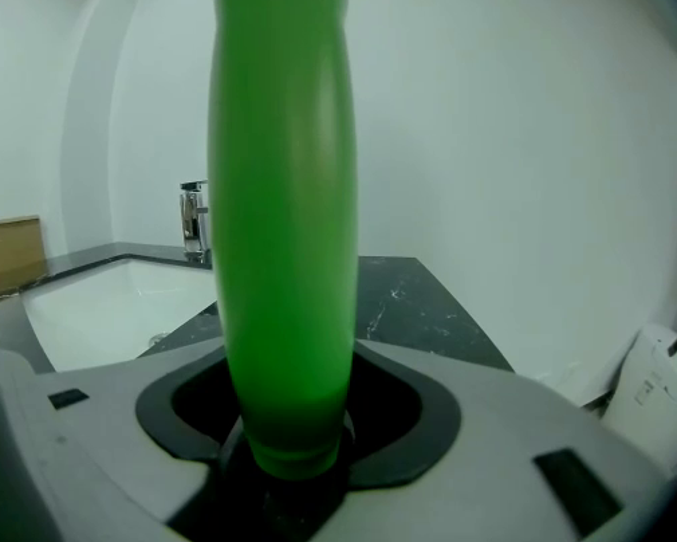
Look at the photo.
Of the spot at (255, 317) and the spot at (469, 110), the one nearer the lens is the spot at (255, 317).
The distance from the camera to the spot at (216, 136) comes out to 4.2 cm.
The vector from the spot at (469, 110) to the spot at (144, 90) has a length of 92.2 cm.
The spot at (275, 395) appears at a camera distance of 6.3 cm.
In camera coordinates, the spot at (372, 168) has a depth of 36.9 cm.
